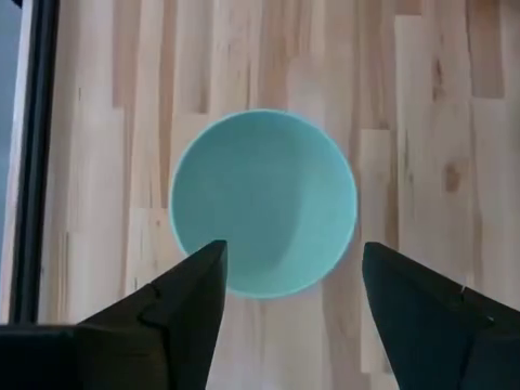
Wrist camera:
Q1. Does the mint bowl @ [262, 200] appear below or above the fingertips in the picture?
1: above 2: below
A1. 1

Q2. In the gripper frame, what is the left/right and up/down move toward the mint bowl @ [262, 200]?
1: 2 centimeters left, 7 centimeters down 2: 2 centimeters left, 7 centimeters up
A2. 1

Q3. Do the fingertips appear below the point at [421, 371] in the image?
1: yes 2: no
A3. 2

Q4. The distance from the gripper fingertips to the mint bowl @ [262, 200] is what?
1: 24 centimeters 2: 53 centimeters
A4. 1

